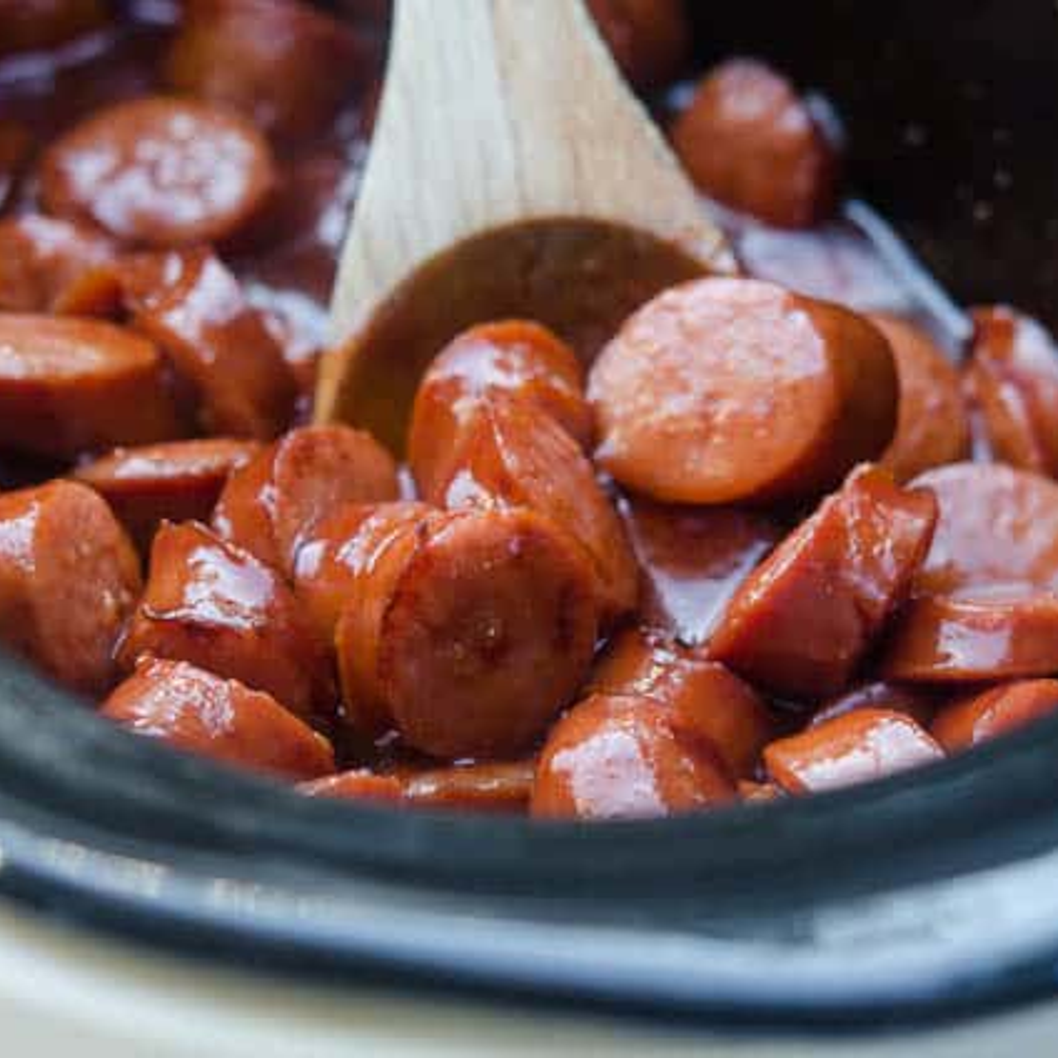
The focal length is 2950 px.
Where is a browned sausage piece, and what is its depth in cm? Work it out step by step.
Position in the image: (739, 395)
Edge pixels: (592, 405), (894, 383)
Size in the image = sqrt((894 - 592)**2 + (405 - 383)**2) = 303 px
Real size ~ 3.6 cm
Depth = focal length * real size / size in the image = 2950 * 3.6 / 303 = 35.0 cm
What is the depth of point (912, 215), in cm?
42.0
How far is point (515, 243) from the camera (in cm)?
38.1
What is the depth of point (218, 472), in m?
0.355
